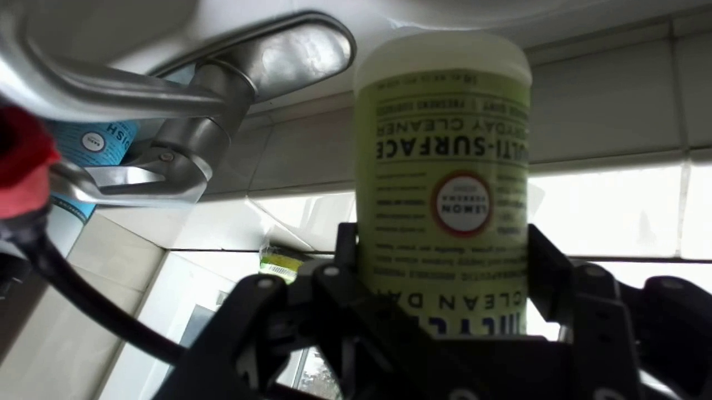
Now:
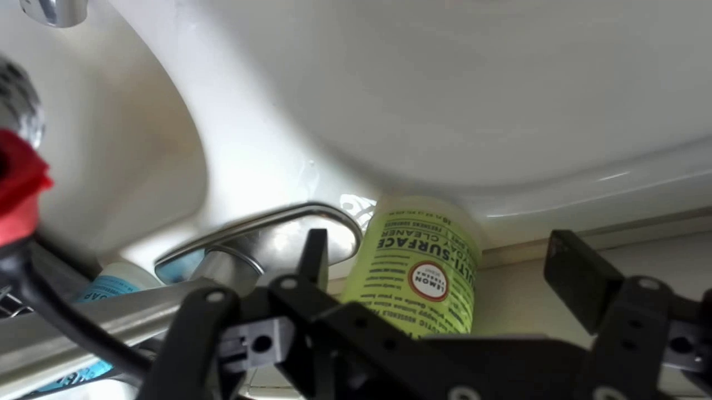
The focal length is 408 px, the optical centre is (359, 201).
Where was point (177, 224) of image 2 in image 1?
[164, 37]
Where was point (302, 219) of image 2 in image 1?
[299, 28]
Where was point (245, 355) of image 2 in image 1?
on the gripper
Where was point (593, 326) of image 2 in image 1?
on the gripper
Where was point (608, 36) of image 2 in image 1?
out of view
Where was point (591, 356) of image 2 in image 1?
on the gripper
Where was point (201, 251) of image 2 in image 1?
[192, 66]
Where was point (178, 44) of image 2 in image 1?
out of view
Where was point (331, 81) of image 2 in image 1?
out of view
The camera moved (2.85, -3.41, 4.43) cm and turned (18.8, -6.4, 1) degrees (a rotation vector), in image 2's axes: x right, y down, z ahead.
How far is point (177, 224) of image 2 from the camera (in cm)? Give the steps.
Same point in image 1: (164, 37)
Lens distortion: small
Corrected for the turn = (164, 37) rotated by (-18.8, 6.4, -1) degrees = (227, 185)
Disparity in x = 227 - 177 = 50 px
Pixels from centre = 227 - 359 = -132 px
Depth = (focal length * move right - pixels from centre * move ahead) / disparity = (408 * 2.85 - (-132) * 4.43) / 50 = (1162.8 - (-584.76)) / 50 = 1747.56 / 50 = 35.0 cm
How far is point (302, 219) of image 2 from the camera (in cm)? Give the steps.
Same point in image 1: (299, 28)
Lens distortion: small
Corrected for the turn = (299, 28) rotated by (-18.8, 6.4, -1) degrees = (347, 173)
Disparity in y = 173 - 219 = -46 px
Pixels from centre = 173 - 201 = -28 px
Depth = (focal length * move down - pixels from centre * move ahead) / disparity = (408 * (-3.41) - (-28) * 4.43) / (-46) = (-1391.28 - (-124.04)) / (-46) = -1267.24 / (-46) = 27.5 cm
